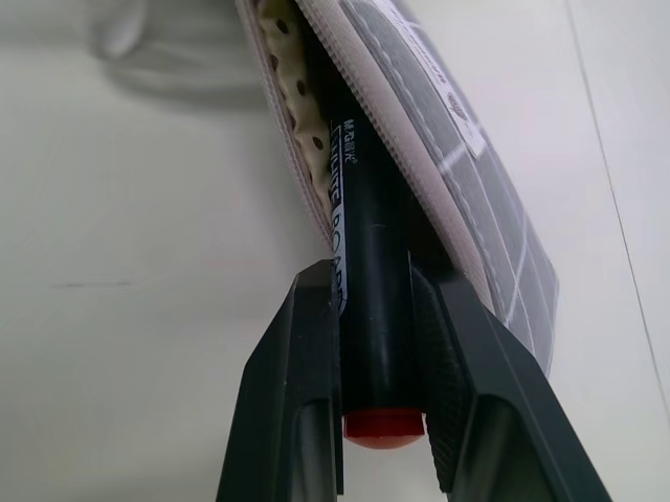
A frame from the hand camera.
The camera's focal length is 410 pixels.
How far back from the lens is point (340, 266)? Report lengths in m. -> 0.090 m, roughly.
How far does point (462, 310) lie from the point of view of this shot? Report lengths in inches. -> Depth: 2.8 in.
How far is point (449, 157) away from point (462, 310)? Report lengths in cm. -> Best guess: 3.4 cm.
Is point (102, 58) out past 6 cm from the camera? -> Yes
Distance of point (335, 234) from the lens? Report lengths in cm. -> Roughly 9.6 cm from the viewpoint.
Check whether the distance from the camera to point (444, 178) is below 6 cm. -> No
